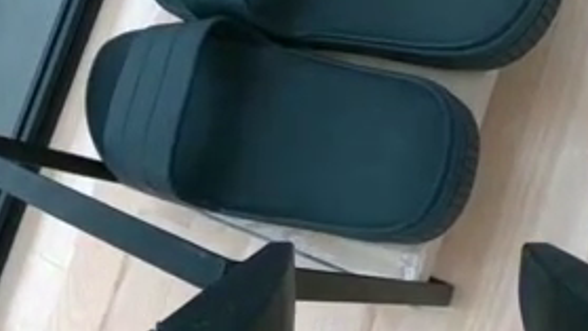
Camera distance of pixel (416, 55)?
(A) 14.7 cm (B) 29.4 cm (C) 3.6 cm (D) 7.3 cm
Answer: (B) 29.4 cm
Give me the depth of pixel (258, 117).
(A) 3.9 cm (B) 8.0 cm (C) 33.4 cm (D) 16.4 cm
Answer: (C) 33.4 cm
Let me know the depth of pixel (64, 30).
(A) 36.5 cm (B) 25.7 cm (C) 52.0 cm (D) 74.0 cm
Answer: (C) 52.0 cm
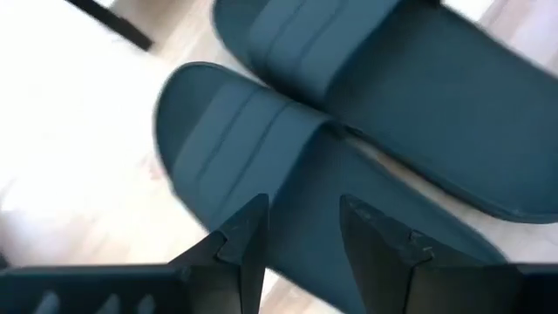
Camera distance of pixel (527, 171)?
(A) 9.3 cm (B) 13.5 cm
Answer: (B) 13.5 cm
Give me the depth of pixel (282, 60).
(A) 14.8 cm (B) 21.4 cm
Answer: (A) 14.8 cm
Let me know the depth of pixel (153, 180).
(A) 39.7 cm (B) 21.8 cm
Answer: (B) 21.8 cm
